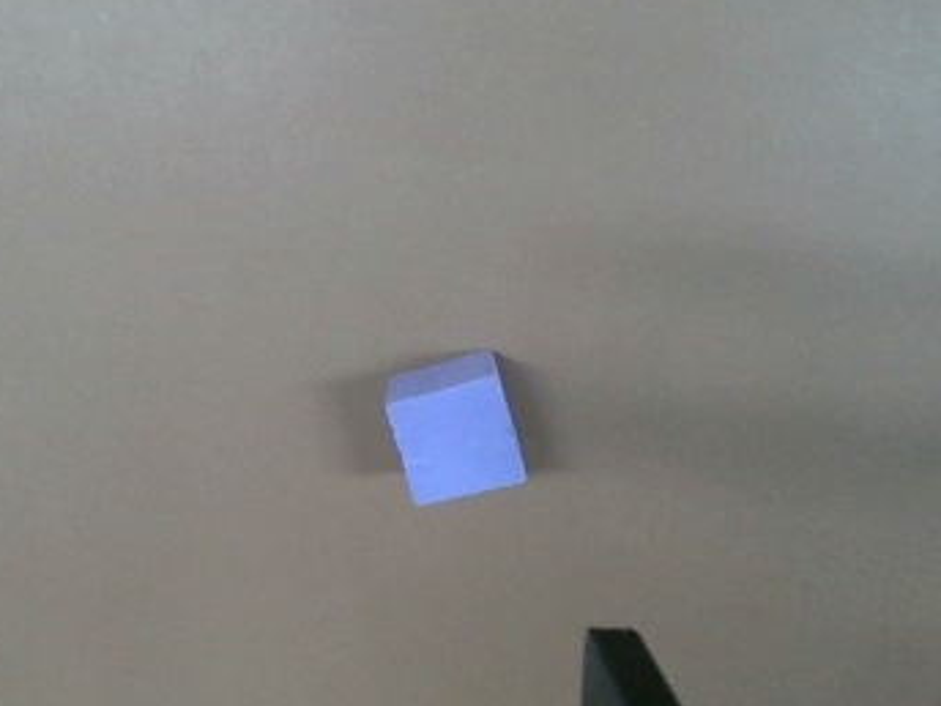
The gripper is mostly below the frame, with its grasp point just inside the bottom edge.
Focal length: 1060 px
Quick one: lateral offset from the jaws to the purple block at (449, 414), in inches? -> 2.6 inches to the right
With 10 inches more along my pointing direction, would I still be short of the purple block at (449, 414)? Write 1 for yes and 0 for no. -> 1
